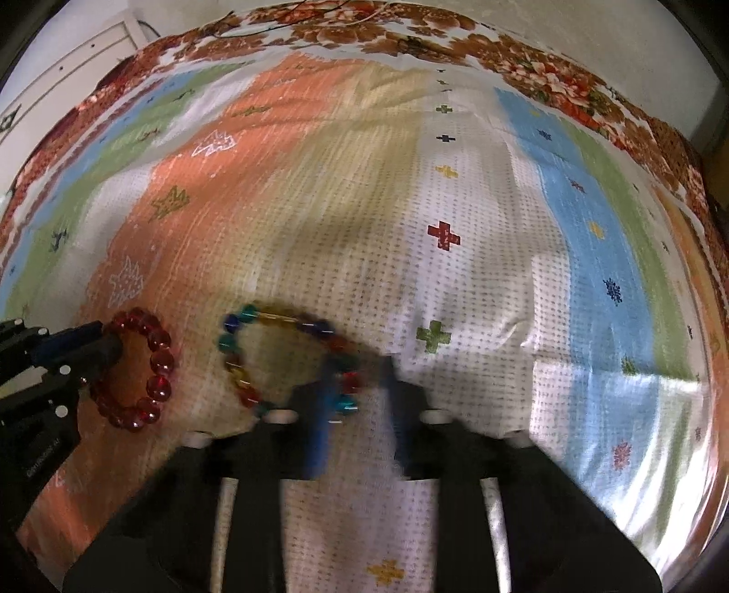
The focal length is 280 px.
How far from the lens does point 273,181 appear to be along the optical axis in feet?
0.556

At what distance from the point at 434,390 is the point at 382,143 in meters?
0.180

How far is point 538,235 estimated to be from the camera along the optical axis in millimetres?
155

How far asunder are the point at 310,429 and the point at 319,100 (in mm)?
286

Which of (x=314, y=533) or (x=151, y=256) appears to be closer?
(x=314, y=533)

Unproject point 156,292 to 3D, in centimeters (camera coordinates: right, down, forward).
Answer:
(-11.9, -0.4, 13.0)

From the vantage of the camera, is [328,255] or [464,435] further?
[328,255]

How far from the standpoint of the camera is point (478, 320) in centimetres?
12.8

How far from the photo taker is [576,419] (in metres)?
0.107

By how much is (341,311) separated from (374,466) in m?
0.070

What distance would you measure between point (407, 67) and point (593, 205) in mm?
308

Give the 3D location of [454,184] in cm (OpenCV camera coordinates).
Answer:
(6.2, -7.8, 17.3)

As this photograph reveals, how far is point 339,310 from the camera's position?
0.420ft

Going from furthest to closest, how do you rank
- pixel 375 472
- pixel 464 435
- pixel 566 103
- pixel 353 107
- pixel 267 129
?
1. pixel 566 103
2. pixel 353 107
3. pixel 267 129
4. pixel 375 472
5. pixel 464 435

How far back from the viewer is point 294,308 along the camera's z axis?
12.8 centimetres

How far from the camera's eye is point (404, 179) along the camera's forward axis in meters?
0.172

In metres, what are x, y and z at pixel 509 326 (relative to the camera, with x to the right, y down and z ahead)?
(0.073, 0.014, 0.127)

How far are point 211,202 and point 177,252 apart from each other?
0.043 m

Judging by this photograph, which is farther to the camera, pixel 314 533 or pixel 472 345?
pixel 472 345

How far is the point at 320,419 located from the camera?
8.6 cm

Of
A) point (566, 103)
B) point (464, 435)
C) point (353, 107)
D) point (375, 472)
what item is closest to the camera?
point (464, 435)

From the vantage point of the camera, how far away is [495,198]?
0.169 metres

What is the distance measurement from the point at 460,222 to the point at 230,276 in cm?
13.3
